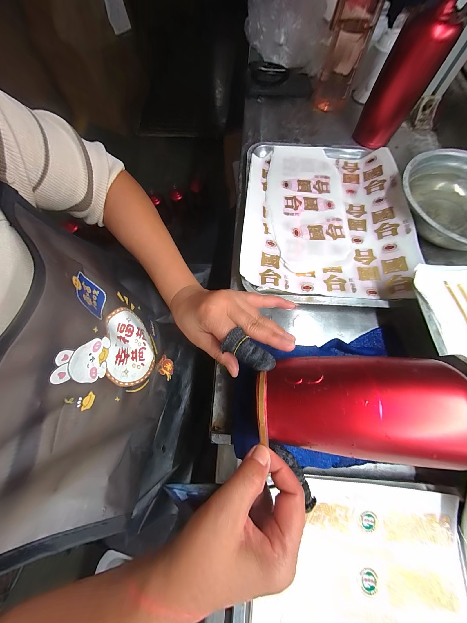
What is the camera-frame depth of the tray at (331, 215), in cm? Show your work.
Edges: (239, 255), (422, 255)
Physical size parallel to the image plane ≈ 31.7 cm
Size in pixels = 422 − 239 = 183 px
Focal length ≈ 210 px
Distance from the camera = focal length × physical size ÷ size in pixels = 210 × 31.7 ÷ 183 = 36.4 cm
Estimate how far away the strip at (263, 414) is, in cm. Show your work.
Edges: (261, 372), (263, 445)
Physical size parallel to the image plane ≈ 6.6 cm
Size in pixels = √((263 − 261)² + (445 − 372)²) = 73 px
Distance from the camera = focal length × physical size ÷ size in pixels = 210 × 6.6 ÷ 73 = 19.0 cm
